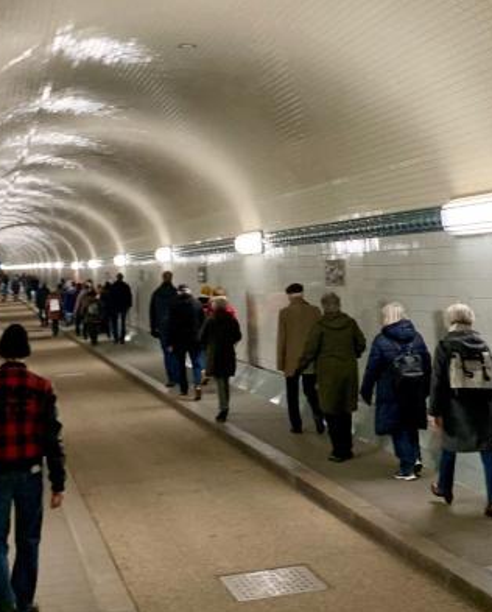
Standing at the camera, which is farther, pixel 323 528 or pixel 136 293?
pixel 136 293

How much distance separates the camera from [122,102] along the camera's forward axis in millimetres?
13598

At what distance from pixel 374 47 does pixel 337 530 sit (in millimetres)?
3784

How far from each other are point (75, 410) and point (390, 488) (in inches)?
287

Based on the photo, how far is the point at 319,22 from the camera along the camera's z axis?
28.2 ft

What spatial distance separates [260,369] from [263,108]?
5.32 meters

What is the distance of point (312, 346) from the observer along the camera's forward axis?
10.3 m

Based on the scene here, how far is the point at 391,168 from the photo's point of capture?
9.95 metres

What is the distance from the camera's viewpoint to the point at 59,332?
33.7 metres

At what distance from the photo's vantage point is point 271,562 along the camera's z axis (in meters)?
7.30

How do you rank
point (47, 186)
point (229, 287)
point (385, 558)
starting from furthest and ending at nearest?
point (47, 186), point (229, 287), point (385, 558)

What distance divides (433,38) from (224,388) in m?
6.29

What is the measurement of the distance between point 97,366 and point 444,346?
15.0m

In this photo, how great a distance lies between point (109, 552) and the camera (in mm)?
7736

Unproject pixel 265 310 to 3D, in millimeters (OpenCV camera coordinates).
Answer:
(288, 59, 15491)

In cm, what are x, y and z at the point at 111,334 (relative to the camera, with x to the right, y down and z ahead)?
(-352, 70, 2843)

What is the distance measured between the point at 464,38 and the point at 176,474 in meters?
5.22

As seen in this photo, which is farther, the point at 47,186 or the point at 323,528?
the point at 47,186

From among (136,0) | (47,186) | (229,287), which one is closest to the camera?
(136,0)

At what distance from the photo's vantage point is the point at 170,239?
2229cm

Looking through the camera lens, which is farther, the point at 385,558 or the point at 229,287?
the point at 229,287

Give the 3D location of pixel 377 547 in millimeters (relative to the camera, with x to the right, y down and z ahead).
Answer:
(923, 1669, 7535)

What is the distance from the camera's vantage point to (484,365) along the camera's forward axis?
765 centimetres
